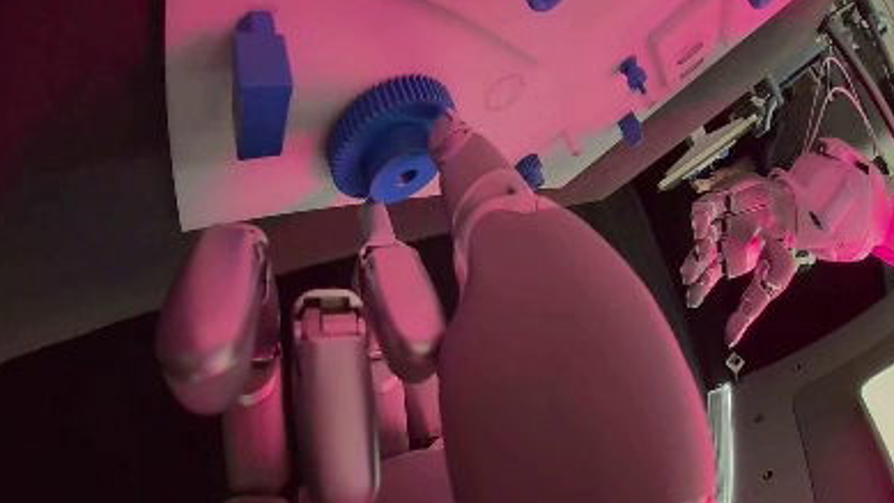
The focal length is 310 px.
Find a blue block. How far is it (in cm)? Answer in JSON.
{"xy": [263, 86], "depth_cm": 5.8}
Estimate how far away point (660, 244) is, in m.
2.204
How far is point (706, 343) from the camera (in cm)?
209.5
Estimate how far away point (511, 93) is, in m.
0.153
